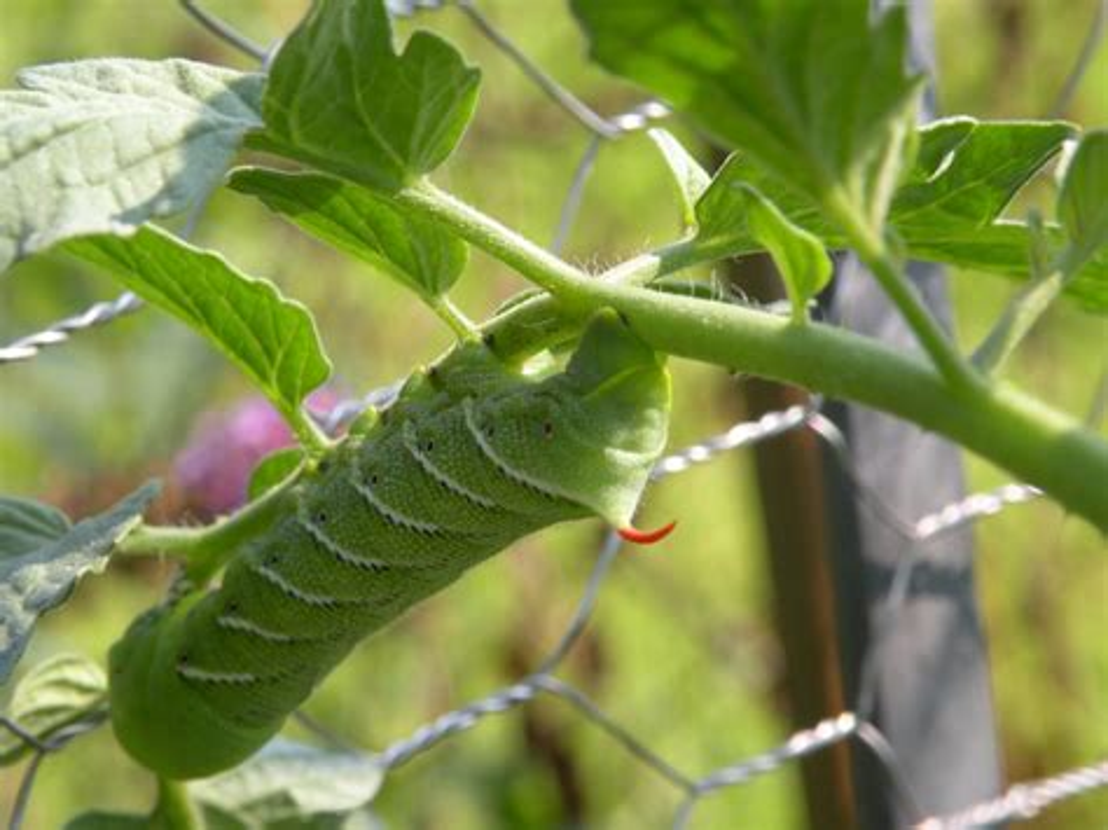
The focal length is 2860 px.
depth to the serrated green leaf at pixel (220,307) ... 34.8 cm
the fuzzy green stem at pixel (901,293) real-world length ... 2.3 cm
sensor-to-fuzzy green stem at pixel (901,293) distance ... 27.5 cm
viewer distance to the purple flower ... 54.4 cm
